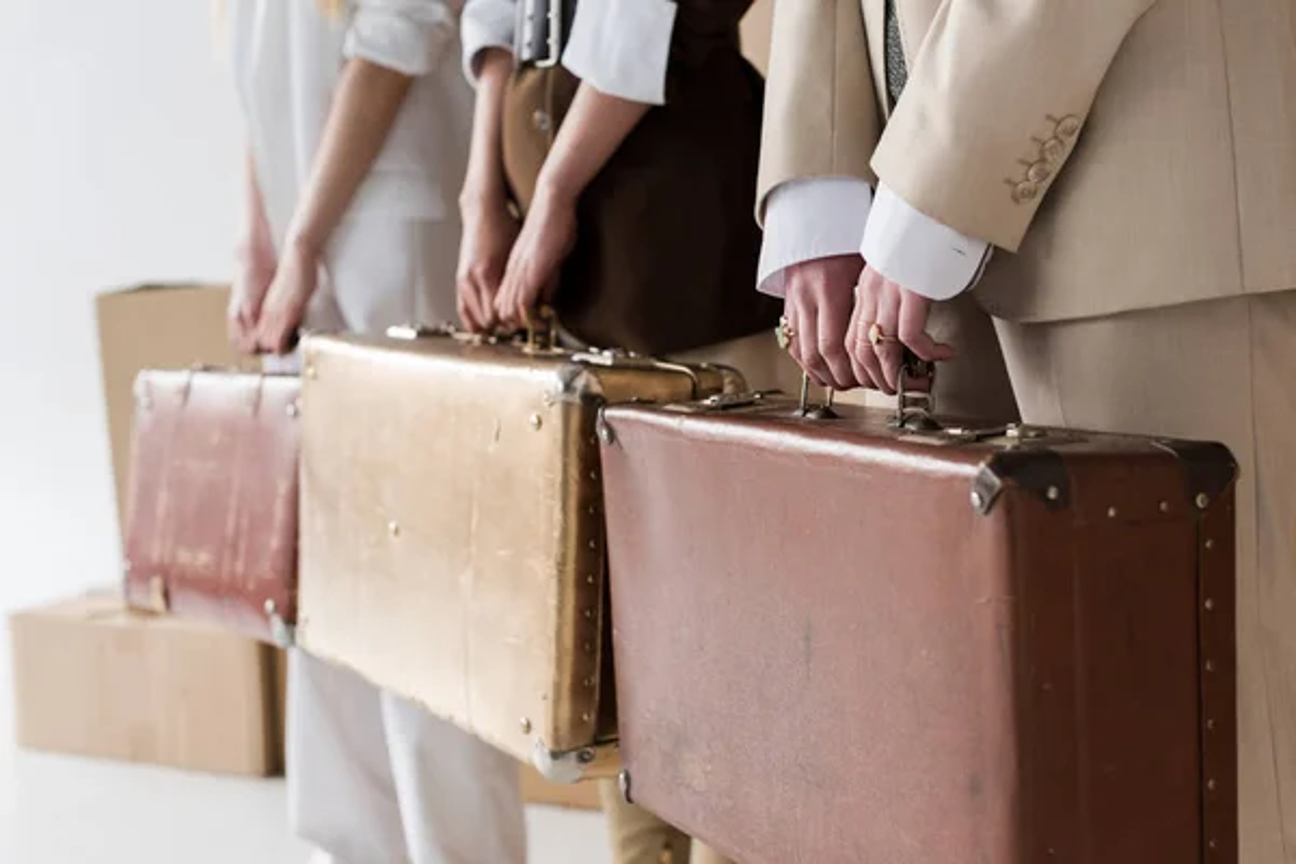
How much distance lies between the beige suitcase at (471, 530) and the white shirt cuff at (921, 249), point to point in feet? Answer: 2.1 feet
What is the Euclidean distance between the cardboard box at (143, 690) and the surface at (433, 178) in feet? Answer: 4.2 feet
does the camera sit more than 4 feet from the beige suitcase at (471, 530)
Write 1 for yes and 0 for no. Answer: 1
Which is farther out, the surface at (1048, 651) or the cardboard box at (143, 690)? Answer: The cardboard box at (143, 690)
If you measured straight from the surface at (925, 227) to the surface at (96, 515) with a ruler, what would you get in feet? Answer: 10.7 feet
does the surface at (96, 515) sit further than 12 feet away from the lens
Write 1 for yes and 0 for no. Answer: 1
Tell me how far into the scene the white shirt cuff at (921, 249) sits, measured from the camera. I need it in feet. Answer: 6.0 feet
distance camera the surface at (433, 178)
I need it in feet. Answer: 9.6 feet
